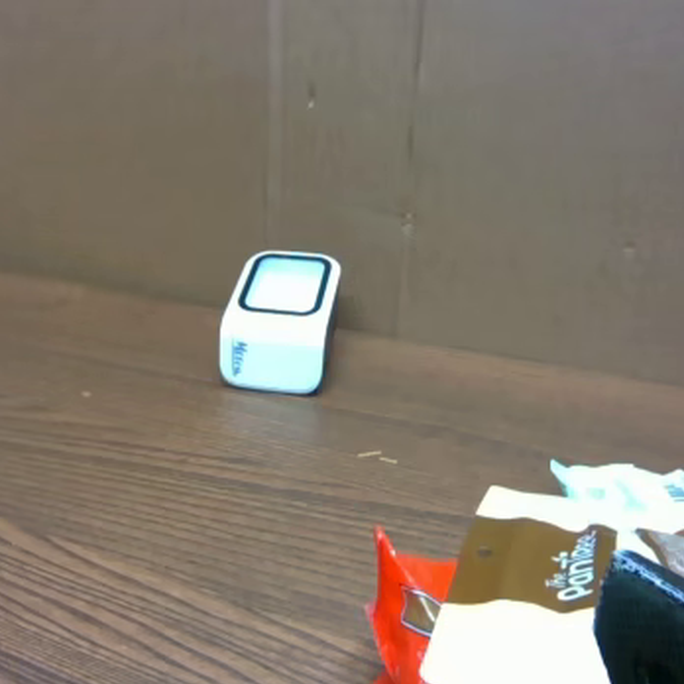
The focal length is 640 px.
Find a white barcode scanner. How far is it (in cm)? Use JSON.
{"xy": [280, 313], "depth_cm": 53.6}
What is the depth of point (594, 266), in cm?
55.1
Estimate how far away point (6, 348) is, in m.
0.62
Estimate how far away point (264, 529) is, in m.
0.39
